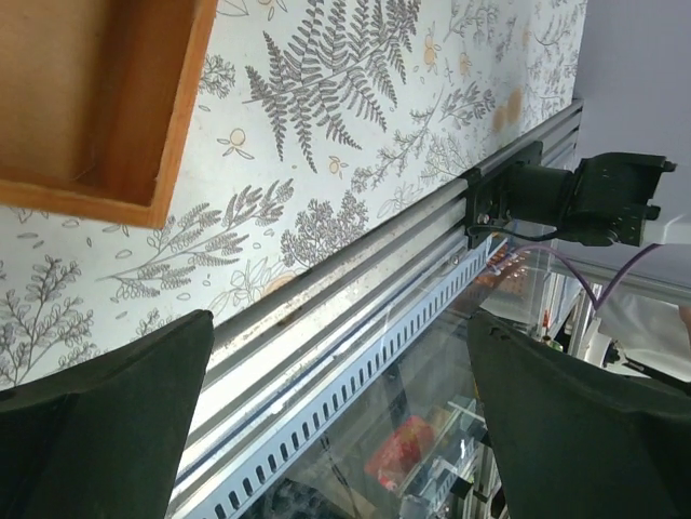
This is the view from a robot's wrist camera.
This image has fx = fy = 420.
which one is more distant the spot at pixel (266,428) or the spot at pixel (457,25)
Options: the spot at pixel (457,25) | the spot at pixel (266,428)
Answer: the spot at pixel (457,25)
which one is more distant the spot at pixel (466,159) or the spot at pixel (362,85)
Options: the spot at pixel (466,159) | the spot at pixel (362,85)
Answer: the spot at pixel (466,159)
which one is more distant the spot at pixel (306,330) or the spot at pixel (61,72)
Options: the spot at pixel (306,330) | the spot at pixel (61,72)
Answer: the spot at pixel (306,330)
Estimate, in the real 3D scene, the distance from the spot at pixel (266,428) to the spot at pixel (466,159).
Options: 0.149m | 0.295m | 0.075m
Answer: 0.295m
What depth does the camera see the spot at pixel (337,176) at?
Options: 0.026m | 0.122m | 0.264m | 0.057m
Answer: 0.264m
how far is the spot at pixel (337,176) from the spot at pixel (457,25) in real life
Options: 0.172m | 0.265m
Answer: 0.172m
